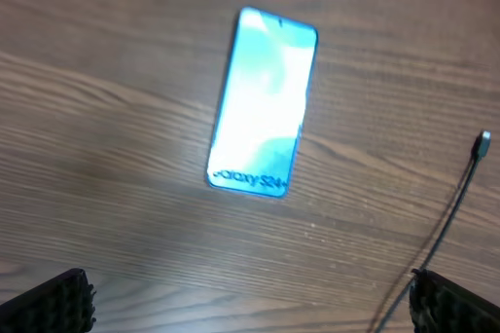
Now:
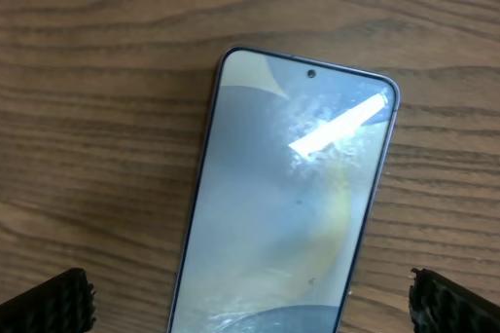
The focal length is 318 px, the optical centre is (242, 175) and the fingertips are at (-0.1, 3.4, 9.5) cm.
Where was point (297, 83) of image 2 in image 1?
[275, 27]
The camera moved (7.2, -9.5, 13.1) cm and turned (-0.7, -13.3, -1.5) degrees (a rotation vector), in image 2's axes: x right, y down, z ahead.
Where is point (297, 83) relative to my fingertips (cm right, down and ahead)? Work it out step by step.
Same point in image 1: (275, 27)
Lens distortion: small
Without the rotation = (275, 27) rotated by (0.7, 13.3, 1.5) degrees = (358, 16)
Parallax in y = 16 - 83 = -67 px
Pixels from centre = 16 - 175 = -159 px
Depth = (focal length · move down - pixels from centre · move ahead) / parallax = (318 · (-9.5) - (-159) · 13.1) / (-67) = (-3021 - (-2082.9)) / (-67) = -938.1 / (-67) = 14.0 cm
Right of the camera = (x - centre x) · depth / focal length = (297 - 242) · 14.0 / 318 = 2.4 cm
Down from the camera = (y - centre y) · depth / focal length = (83 - 175) · 14.0 / 318 = -4.1 cm
Offset = (right, down, depth) - fingertips = (2.4, -4.1, 14.0) - (-0.1, 3.4, 9.5) = (2.5, -7.5, 4.5) cm
Would the fingertips close on that exact spot? no
